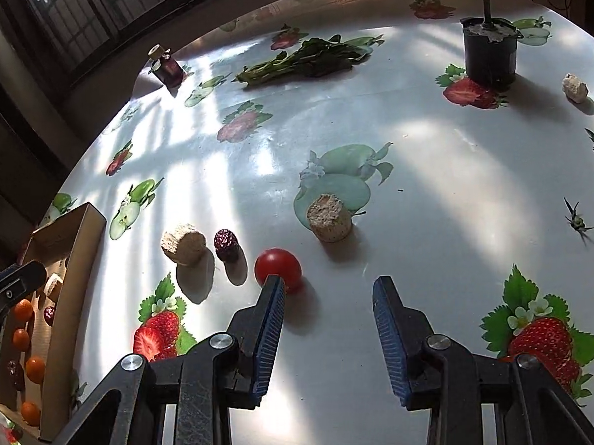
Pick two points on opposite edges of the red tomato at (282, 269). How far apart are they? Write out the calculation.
Actual span ≈ 3.1 cm
Endpoints: (255, 262), (302, 275)
Span in the image = √((302 − 255)² + (275 − 262)²) = 49 px
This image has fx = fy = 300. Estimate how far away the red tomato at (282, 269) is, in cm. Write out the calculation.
Distance = focal length × actual span ÷ span in the image = 300 × 3.1 ÷ 49 = 19.0 cm
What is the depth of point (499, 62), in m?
0.239
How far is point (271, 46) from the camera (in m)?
0.504
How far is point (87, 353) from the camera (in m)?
0.206
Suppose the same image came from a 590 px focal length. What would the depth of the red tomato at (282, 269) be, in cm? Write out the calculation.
Distance = focal length × actual span ÷ span in the image = 590 × 3.1 ÷ 49 = 37.3 cm
